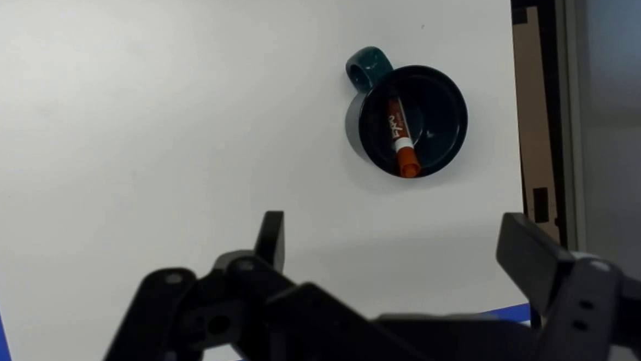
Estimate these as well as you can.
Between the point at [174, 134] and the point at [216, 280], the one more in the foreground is the point at [216, 280].
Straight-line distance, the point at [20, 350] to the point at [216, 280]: 18.3 inches.
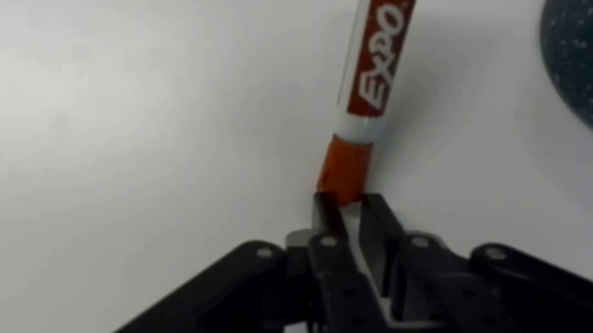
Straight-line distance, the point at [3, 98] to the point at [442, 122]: 7.1 inches.
